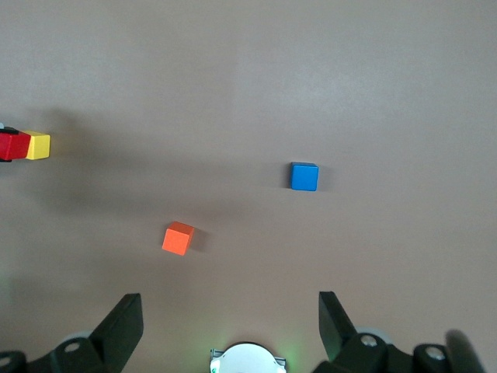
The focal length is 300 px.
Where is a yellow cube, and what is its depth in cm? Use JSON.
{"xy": [39, 151], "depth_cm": 62.3}
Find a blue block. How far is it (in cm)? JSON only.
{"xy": [304, 172], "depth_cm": 58.7}
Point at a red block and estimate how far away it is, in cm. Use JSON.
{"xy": [14, 145], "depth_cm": 55.9}
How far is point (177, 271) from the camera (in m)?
0.70
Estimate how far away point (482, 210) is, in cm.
63.0
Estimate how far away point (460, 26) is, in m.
0.56
